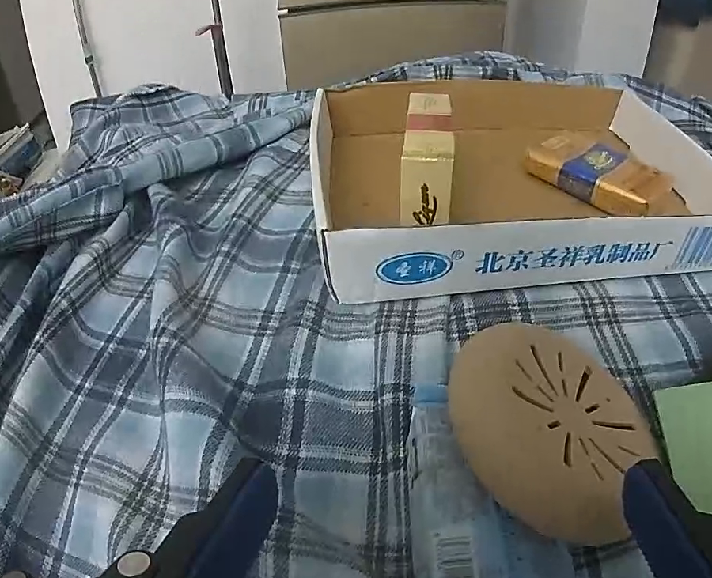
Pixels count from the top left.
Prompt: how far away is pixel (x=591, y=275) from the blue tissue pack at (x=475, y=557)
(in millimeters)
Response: about 153 mm

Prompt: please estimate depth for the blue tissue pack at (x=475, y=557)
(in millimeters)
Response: about 108 mm

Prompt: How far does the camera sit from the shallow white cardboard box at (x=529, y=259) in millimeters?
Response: about 202 mm

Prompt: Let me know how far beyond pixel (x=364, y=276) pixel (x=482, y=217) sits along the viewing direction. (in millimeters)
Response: about 59 mm

